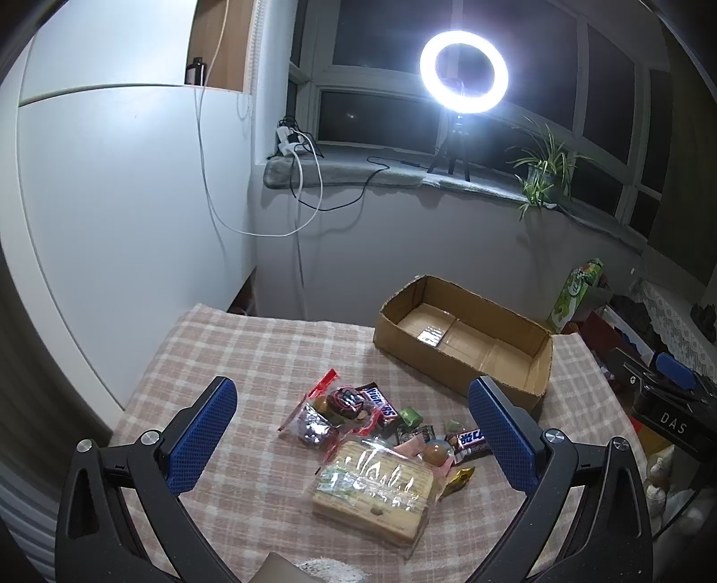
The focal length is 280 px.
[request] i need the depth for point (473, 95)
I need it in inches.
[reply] 23
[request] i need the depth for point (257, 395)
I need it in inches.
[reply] 13
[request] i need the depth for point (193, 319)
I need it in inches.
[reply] 16
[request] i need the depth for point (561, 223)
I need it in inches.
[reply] 28
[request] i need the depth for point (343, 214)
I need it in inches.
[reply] 29
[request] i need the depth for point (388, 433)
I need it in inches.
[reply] 12
